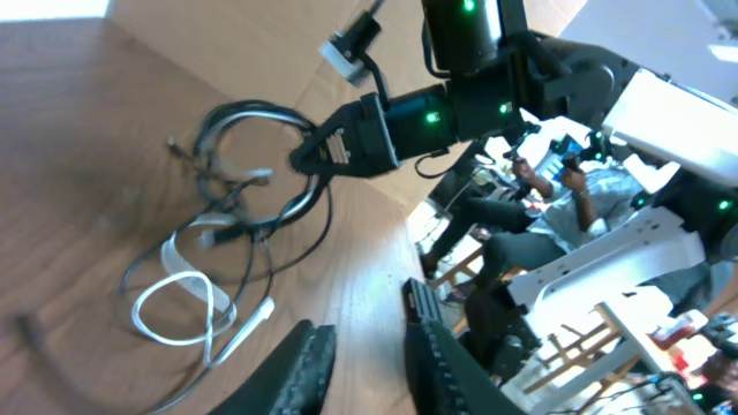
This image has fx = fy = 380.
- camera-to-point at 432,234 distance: 277 centimeters
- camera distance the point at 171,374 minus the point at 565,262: -12 centimeters
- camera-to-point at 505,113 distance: 30 centimeters
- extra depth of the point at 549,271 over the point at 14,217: 10 centimeters
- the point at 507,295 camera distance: 45 centimeters
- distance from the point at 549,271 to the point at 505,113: 23 centimeters
